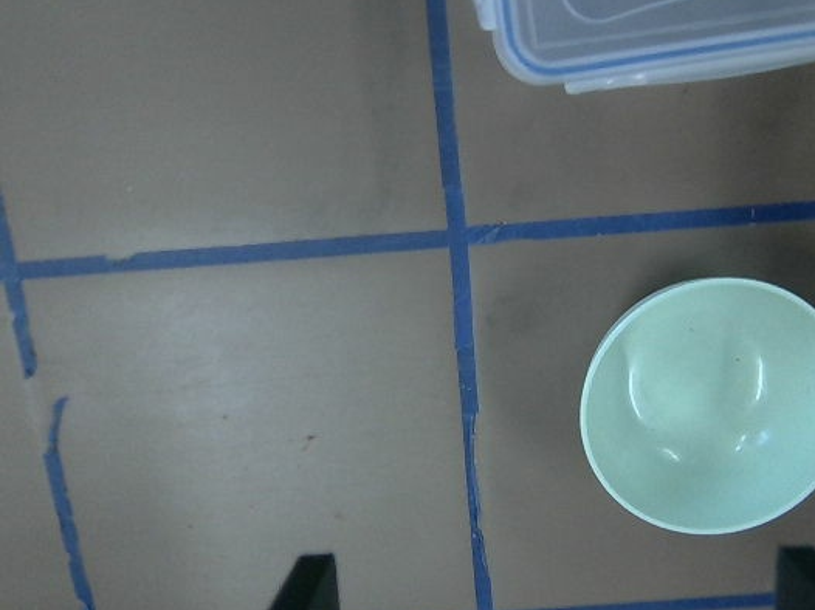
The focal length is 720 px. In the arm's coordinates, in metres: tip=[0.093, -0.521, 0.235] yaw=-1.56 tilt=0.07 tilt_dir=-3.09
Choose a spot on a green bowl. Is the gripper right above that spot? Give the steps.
Green bowl: at (716, 407)
Going straight down, the gripper lands at: (519, 329)
Gap right in the picture ≈ 0.109 m
Gap up in the picture ≈ -0.047 m
Picture right, in the arm's axes = (cos(yaw), sin(yaw)) = (cos(-1.56), sin(-1.56)) = (0.011, -1.000)
Picture up, in the arm's axes = (-sin(yaw), cos(yaw)) = (1.000, 0.011)
Move = gap right × picture right + gap up × picture up = 0.109 × (0.011, -1.000) + (-0.047) × (1.000, 0.011) = (-0.046, -0.110) m
Target = tip + move = (0.093, -0.521) + (-0.046, -0.110) = (0.047, -0.631) m
Length of the move = √((-0.046)² + (-0.110)²) = 0.119 m
Lined up (within 0.02 m)? 0.119 ≥ 0.02, so no
